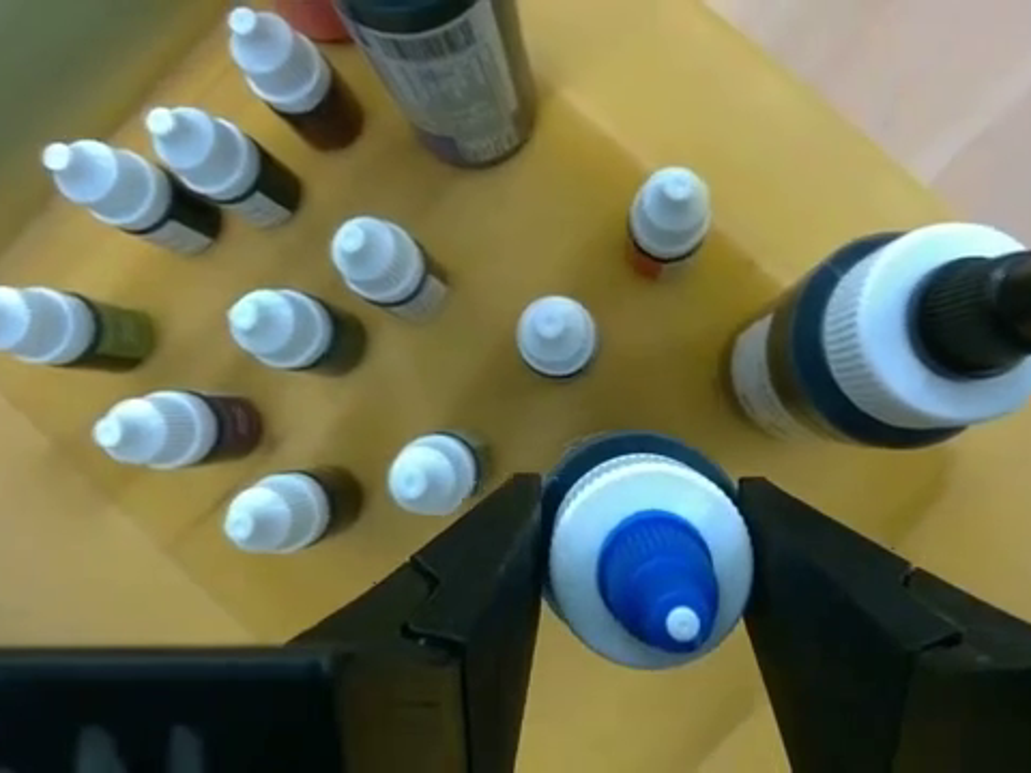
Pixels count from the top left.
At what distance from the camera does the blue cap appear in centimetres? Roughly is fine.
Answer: about 8 centimeters
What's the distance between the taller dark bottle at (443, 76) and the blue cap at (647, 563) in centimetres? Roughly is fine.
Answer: about 11 centimeters
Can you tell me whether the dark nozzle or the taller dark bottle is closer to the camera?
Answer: the dark nozzle
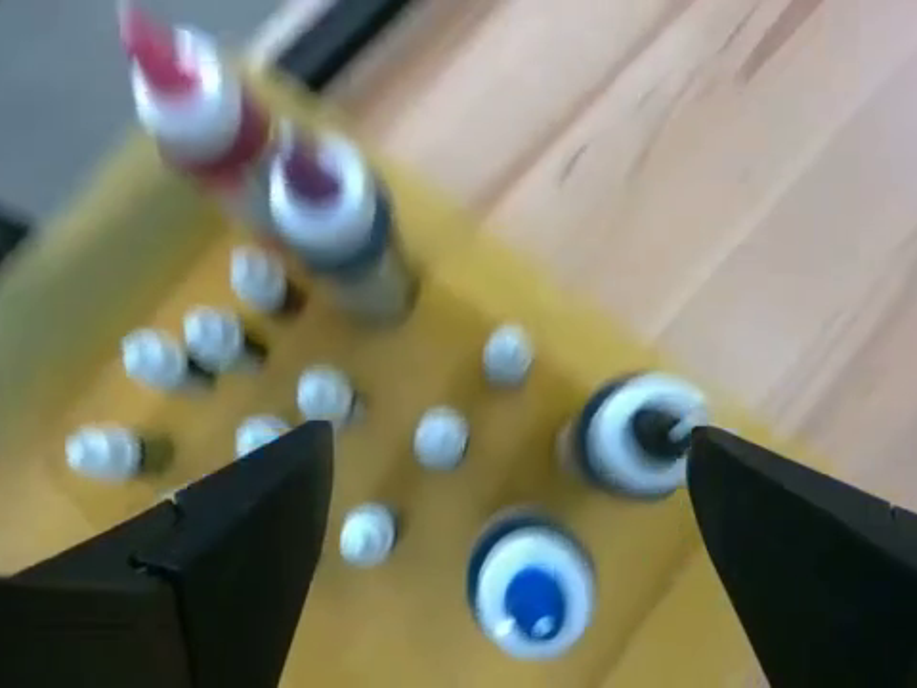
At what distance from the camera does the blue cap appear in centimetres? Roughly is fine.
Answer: about 14 centimeters
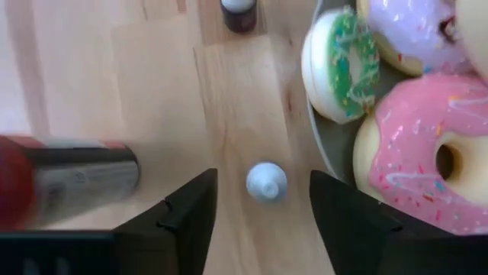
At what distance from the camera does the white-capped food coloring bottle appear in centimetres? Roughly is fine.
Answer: about 9 centimeters
